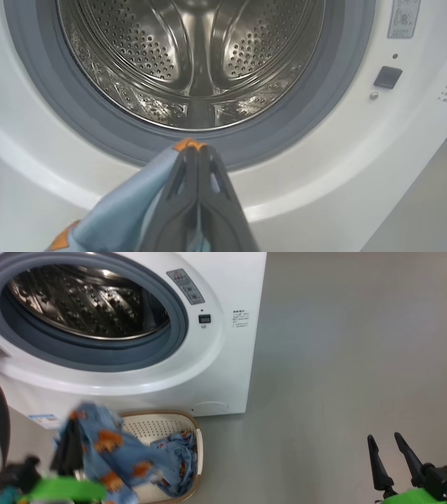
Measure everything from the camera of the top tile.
### Find the depth of the steel drum near (195, 26). No need to be exact.
54 cm

### The point at (374, 166) — depth? No need to be exact.
36 cm

### what is distance of the point at (50, 123) to the camera
No need to be exact.
29 cm

### Quick one: depth of the point at (308, 201)? No need to be exact.
38 cm

### Can you tell me which is farther away, the point at (335, 0) or the point at (277, 3)?
the point at (277, 3)

### Find the distance between the point at (20, 187) and the camera. No need to be exact.
32 cm

